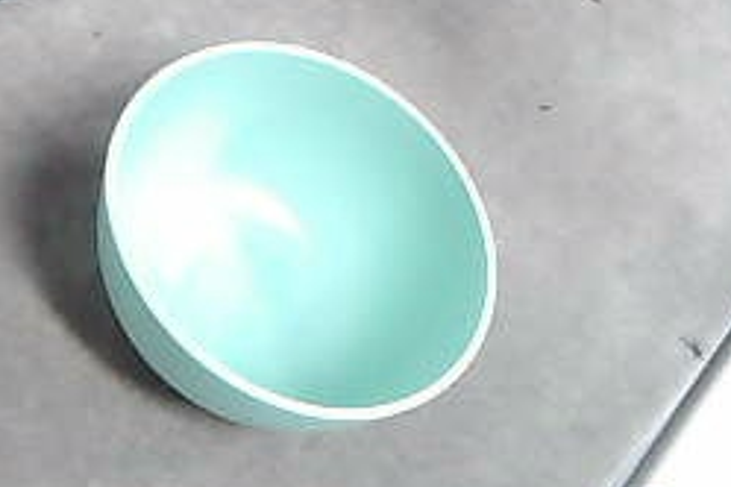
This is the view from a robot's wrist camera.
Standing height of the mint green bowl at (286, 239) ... 0.05 m
